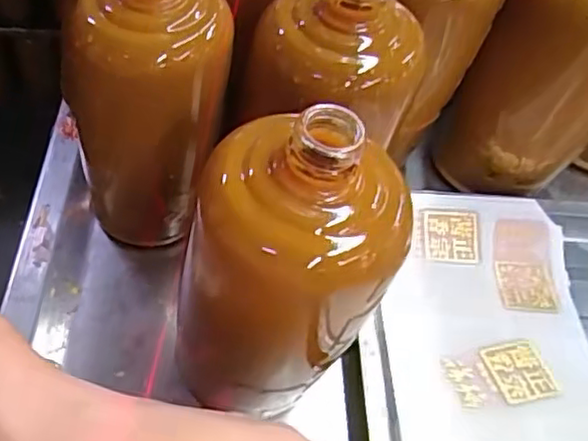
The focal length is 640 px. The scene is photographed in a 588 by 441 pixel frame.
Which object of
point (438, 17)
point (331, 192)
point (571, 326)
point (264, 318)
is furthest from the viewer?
point (571, 326)

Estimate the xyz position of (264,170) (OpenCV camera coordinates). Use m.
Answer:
(-0.013, -0.020, 0.254)

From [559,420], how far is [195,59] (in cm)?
27.7

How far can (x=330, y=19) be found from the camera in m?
0.301

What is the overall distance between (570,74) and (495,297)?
5.49 inches

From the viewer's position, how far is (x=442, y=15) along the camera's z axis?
1.228 ft

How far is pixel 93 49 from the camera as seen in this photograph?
0.927 feet

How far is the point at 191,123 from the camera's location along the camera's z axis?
32.0 cm

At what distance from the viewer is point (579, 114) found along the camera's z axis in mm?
437

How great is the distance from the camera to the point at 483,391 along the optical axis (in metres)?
0.400

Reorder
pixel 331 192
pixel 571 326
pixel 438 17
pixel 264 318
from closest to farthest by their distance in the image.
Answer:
pixel 331 192 → pixel 264 318 → pixel 438 17 → pixel 571 326

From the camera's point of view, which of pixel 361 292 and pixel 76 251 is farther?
pixel 76 251

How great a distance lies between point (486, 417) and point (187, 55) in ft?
0.834

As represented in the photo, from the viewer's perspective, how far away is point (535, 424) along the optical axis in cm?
39.8

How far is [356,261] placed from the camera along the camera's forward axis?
9.60 inches

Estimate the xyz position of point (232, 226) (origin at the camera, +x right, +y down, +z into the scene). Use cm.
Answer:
(-2.5, 0.2, 24.9)

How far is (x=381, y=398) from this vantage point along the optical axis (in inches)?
14.96

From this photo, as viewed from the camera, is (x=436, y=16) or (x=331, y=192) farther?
(x=436, y=16)

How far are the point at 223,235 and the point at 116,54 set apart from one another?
0.105 m

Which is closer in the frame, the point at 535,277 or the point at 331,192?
the point at 331,192

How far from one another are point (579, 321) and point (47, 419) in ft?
1.145

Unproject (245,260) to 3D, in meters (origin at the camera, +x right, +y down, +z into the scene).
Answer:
(-0.020, 0.015, 0.249)

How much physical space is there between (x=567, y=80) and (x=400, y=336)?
7.16 inches
